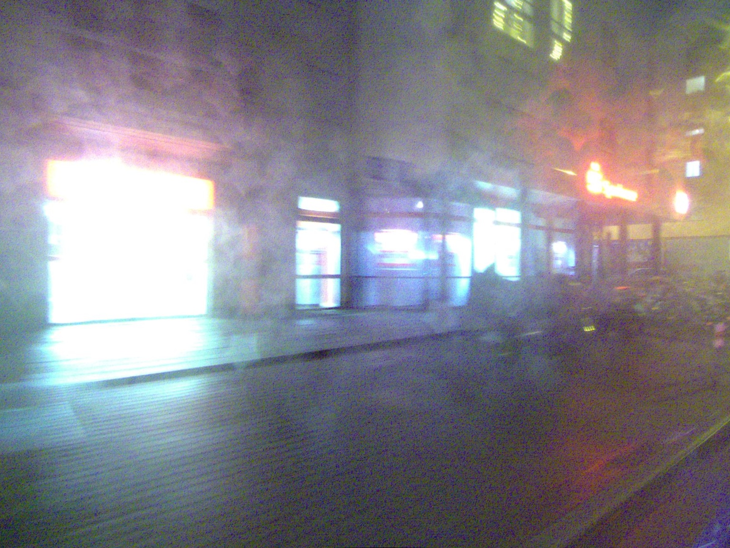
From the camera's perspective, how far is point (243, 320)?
9599 mm

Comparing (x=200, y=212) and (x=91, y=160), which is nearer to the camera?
(x=91, y=160)

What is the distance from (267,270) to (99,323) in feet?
11.7

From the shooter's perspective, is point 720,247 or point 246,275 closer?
point 246,275

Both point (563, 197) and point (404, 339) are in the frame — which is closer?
point (404, 339)

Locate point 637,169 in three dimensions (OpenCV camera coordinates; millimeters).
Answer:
(9725, -3581, 15721)

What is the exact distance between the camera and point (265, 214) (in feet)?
35.7

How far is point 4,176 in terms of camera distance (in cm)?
795

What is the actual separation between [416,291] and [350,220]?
2762mm

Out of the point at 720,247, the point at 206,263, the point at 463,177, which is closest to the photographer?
the point at 206,263

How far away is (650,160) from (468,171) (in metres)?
10.4

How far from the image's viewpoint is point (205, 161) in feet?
32.7

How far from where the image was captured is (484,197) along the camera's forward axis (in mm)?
13191

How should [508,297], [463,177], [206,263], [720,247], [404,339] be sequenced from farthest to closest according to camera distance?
[720,247] → [463,177] → [206,263] → [404,339] → [508,297]

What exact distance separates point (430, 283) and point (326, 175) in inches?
151

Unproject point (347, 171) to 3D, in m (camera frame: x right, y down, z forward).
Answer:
(-0.46, -2.67, 12.28)

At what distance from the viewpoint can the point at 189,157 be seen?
978cm

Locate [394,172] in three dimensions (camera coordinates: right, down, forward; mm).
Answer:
(563, -1846, 8538)

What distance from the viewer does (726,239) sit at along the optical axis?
92.8 feet

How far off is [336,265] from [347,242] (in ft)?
2.15

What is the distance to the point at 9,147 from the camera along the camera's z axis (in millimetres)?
7991

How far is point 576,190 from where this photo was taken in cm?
1308

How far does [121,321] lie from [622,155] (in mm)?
15493
